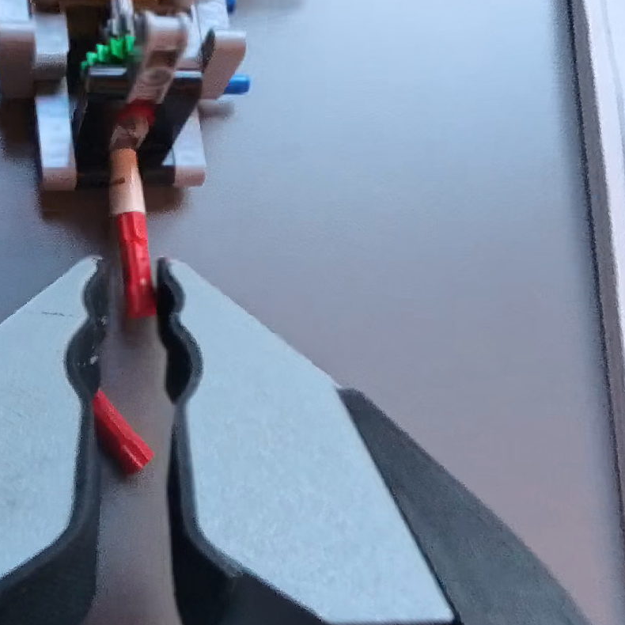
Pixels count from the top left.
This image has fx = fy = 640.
Say the depth of pixel (494, 108). I need it in centimetres. Answer: 21.2 centimetres
What is the distance between the camera and pixel (451, 172), in centimetres? Answer: 20.0 centimetres
Find the distance between pixel (160, 266) and the camera. I need it in centimetres. Answer: 13.2 centimetres
what is distance of pixel (2, 270) to the camera
I need it in centimetres. Answer: 13.6 centimetres
Guess how far pixel (529, 372) is from the lens. I need it in centimetres. Answer: 19.6 centimetres
